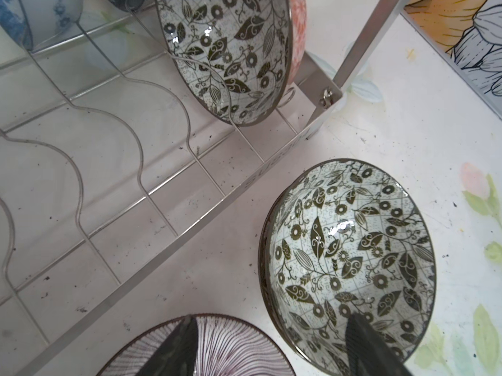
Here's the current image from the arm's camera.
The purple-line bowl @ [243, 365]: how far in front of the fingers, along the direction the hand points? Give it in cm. 2.7 centimetres
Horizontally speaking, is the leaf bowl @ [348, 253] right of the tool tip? yes
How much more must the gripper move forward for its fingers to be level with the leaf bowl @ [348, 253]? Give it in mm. 91 millimetres
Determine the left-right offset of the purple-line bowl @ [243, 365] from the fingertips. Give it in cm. left: 1.8 centimetres
